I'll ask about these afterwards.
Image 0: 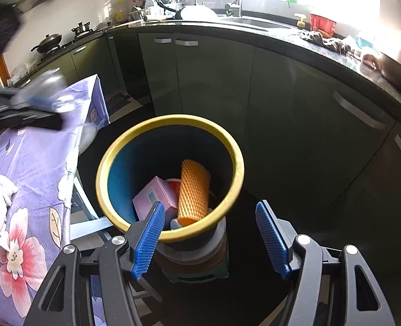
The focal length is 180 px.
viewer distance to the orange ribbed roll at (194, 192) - 314mm.
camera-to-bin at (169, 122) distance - 333mm.
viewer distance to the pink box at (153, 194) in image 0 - 320mm.
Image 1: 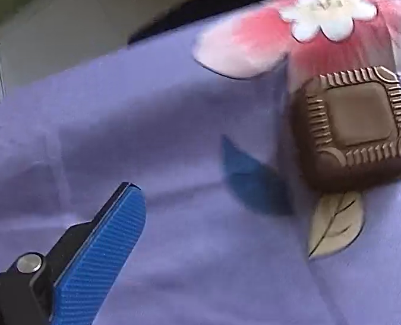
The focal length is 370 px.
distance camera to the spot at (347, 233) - 187mm.
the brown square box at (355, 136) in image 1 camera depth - 174mm.
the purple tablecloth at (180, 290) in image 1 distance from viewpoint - 201mm.
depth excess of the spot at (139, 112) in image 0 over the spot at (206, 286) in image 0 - 848mm.
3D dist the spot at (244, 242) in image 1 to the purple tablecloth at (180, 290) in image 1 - 48mm.
